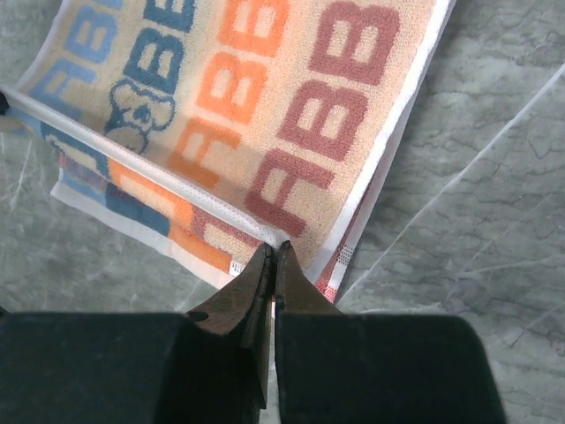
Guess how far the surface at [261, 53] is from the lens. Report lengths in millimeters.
195 mm
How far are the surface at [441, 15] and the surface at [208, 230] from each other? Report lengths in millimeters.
148 mm
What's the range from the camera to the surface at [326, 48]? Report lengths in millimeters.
178 mm
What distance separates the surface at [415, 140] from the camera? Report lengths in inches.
7.0 in
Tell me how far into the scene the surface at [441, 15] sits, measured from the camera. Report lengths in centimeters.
15.3 cm
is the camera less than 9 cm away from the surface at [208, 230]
Nope
